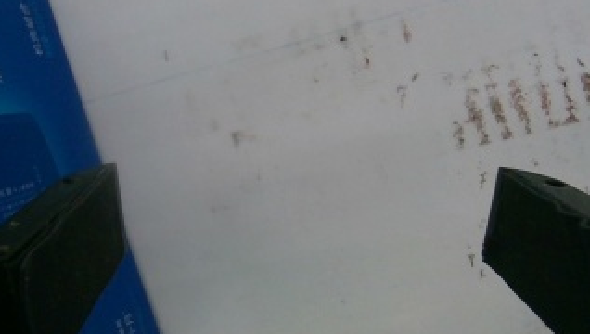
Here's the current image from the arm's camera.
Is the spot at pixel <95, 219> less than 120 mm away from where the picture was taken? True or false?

true

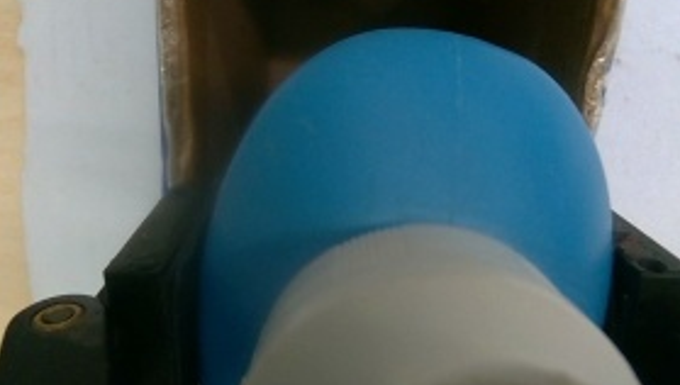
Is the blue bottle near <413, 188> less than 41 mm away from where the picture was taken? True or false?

false

